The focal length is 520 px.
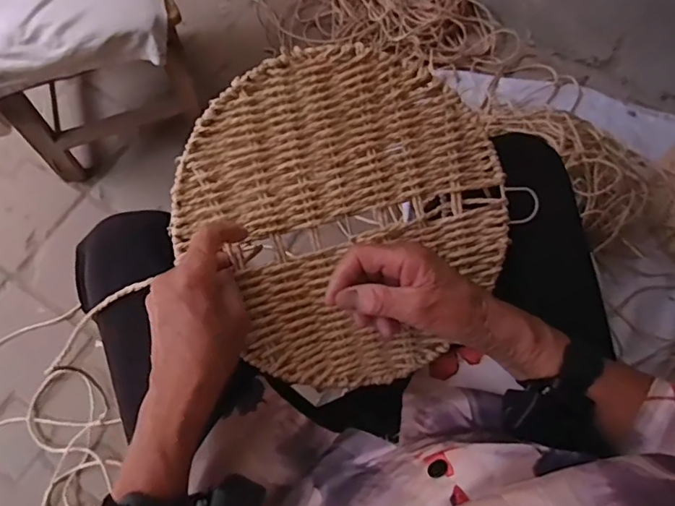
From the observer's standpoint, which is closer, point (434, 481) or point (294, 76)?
point (434, 481)

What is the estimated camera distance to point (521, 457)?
31.0cm

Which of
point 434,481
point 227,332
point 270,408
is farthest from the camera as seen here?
point 270,408

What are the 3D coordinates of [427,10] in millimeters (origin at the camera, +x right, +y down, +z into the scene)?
(211, -568, 1207)

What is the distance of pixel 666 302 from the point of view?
3.289 ft

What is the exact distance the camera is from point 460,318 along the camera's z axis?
36.5 centimetres

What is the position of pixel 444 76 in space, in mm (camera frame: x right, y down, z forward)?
(243, -400, 1168)

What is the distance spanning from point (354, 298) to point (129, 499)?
7.57 inches

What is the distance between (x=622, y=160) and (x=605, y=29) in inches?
13.33

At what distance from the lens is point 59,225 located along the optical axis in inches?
39.77

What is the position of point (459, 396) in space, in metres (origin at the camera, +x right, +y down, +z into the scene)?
(0.101, 0.118, 0.424)

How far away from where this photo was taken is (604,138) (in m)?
1.021

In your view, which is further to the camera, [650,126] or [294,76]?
[650,126]

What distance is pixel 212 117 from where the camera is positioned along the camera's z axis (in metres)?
0.424

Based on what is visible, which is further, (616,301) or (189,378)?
(616,301)

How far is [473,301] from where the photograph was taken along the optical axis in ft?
1.226

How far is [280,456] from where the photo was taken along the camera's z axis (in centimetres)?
39.8

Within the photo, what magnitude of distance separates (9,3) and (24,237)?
0.431 metres

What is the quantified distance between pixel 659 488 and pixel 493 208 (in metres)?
0.244

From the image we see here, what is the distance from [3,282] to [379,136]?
860 millimetres

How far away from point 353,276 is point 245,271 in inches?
4.03

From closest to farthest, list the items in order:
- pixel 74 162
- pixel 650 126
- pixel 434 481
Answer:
pixel 434 481
pixel 74 162
pixel 650 126

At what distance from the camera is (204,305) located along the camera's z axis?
354 mm
